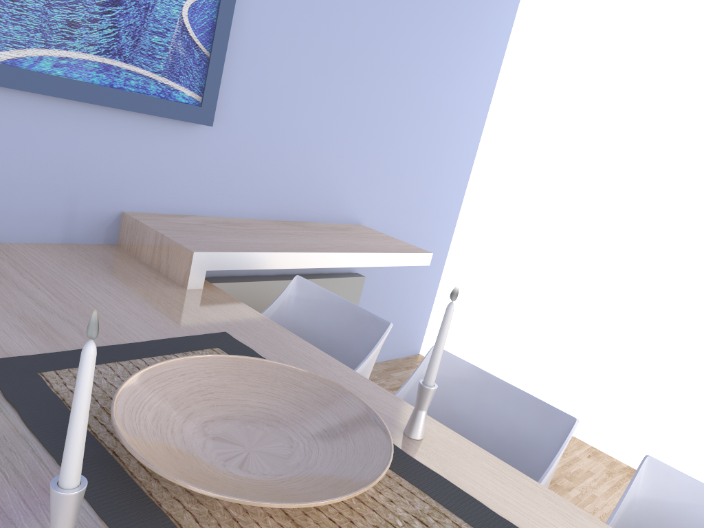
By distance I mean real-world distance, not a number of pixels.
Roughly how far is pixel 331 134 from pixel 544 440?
67.5 inches

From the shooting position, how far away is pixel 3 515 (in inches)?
32.5

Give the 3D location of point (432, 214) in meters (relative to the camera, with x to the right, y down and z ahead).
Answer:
(0.47, -0.29, 3.55)

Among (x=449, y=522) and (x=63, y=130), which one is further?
(x=63, y=130)

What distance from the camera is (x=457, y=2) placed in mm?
3088

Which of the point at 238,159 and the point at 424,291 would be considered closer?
the point at 238,159

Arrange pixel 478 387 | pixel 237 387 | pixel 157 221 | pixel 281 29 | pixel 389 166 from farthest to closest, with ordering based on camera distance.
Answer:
1. pixel 389 166
2. pixel 281 29
3. pixel 157 221
4. pixel 478 387
5. pixel 237 387

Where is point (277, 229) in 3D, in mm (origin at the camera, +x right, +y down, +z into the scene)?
(-306, -142, 2500)

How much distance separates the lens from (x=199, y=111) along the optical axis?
216 cm

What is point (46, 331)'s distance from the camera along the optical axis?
138cm

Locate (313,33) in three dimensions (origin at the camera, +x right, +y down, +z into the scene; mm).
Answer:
(-156, -946, 2500)

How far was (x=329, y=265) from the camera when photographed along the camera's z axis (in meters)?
2.34

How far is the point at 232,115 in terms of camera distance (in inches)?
92.5

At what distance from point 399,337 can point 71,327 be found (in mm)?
2499

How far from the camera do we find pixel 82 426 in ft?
2.33

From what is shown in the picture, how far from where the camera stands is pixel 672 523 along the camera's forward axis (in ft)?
4.34

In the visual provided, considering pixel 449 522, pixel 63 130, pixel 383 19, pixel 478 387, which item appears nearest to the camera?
pixel 449 522

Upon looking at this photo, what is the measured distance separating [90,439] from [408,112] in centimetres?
244

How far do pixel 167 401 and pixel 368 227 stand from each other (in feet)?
6.75

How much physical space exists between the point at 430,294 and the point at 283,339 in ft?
7.36

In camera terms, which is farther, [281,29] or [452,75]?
[452,75]

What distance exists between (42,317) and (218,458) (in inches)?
26.7

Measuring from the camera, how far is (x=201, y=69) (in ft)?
6.94
